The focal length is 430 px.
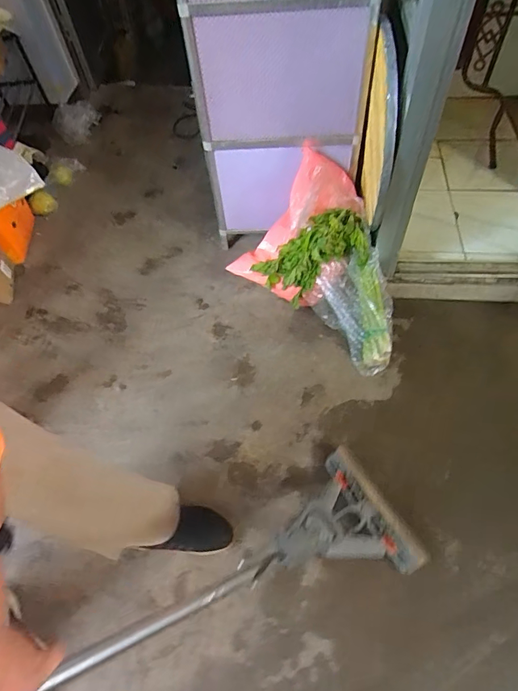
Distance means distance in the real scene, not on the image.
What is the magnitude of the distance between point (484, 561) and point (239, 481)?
55.5cm

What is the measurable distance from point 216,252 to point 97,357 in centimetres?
51.5

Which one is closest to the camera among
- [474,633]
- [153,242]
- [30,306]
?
[474,633]

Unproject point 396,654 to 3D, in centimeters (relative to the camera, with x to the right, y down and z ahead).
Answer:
(26.4, 59.7, 82.4)

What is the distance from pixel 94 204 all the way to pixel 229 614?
4.589 ft

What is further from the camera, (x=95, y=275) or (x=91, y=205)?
(x=91, y=205)

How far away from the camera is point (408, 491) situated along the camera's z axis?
3.304ft

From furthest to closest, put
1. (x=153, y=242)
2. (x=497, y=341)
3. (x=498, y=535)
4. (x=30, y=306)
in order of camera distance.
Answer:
(x=153, y=242) > (x=30, y=306) > (x=497, y=341) > (x=498, y=535)

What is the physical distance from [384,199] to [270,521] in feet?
2.646

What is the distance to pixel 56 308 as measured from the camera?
4.433ft

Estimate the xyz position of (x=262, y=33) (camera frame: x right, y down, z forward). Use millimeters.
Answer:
(7, -701, 964)

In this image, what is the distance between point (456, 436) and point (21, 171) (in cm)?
140.6

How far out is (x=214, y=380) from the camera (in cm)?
118.0

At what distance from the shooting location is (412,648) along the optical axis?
0.827 m

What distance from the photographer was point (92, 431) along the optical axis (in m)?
1.110

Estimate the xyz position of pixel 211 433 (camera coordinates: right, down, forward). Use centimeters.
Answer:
(-12.3, 22.7, 109.9)

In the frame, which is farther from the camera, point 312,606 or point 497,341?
point 497,341

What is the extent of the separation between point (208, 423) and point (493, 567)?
712mm

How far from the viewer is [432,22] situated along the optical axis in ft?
2.396

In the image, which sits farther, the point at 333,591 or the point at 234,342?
the point at 234,342

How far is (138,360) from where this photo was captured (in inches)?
48.49

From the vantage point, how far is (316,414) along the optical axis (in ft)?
3.610

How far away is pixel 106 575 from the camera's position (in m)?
0.937
